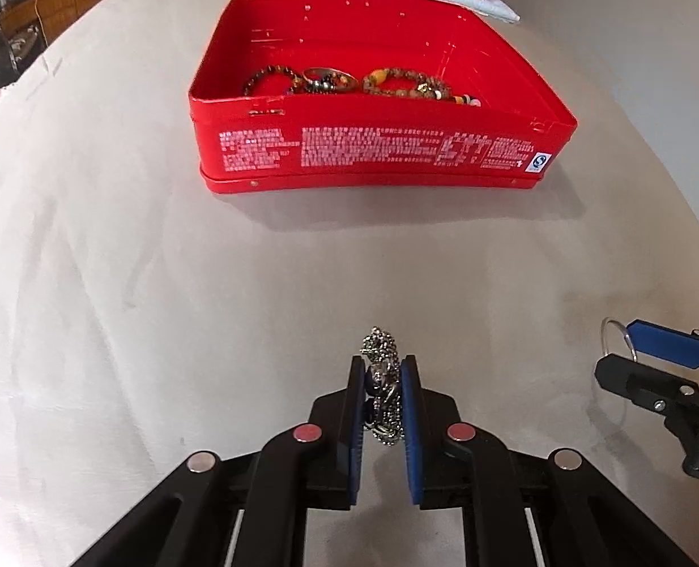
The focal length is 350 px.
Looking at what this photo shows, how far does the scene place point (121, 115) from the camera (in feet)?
0.729

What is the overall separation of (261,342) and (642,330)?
0.210 metres

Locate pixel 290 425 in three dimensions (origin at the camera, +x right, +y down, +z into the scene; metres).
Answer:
(-0.027, 0.063, 0.144)

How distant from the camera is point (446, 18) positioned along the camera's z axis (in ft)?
0.958

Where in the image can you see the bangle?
[604,338]

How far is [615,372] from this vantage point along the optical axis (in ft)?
0.399

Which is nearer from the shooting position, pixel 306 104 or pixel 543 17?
pixel 306 104

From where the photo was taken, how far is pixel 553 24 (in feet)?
3.071

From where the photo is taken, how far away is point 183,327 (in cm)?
15.8

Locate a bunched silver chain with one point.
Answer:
(379, 344)

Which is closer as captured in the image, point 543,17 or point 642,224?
point 642,224

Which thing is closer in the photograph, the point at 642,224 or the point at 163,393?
the point at 163,393

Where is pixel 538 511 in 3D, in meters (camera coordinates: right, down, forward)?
(0.041, 0.053, 0.058)

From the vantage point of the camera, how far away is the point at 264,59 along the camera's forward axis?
11.01 inches

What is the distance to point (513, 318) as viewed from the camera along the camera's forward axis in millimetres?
184

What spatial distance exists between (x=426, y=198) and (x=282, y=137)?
101 mm

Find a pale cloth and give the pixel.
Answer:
[99, 287]

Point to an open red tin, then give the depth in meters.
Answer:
(382,157), 0.193 meters

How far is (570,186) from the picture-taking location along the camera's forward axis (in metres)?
0.253

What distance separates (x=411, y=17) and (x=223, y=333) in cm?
36.1

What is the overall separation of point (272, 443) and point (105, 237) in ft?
0.574
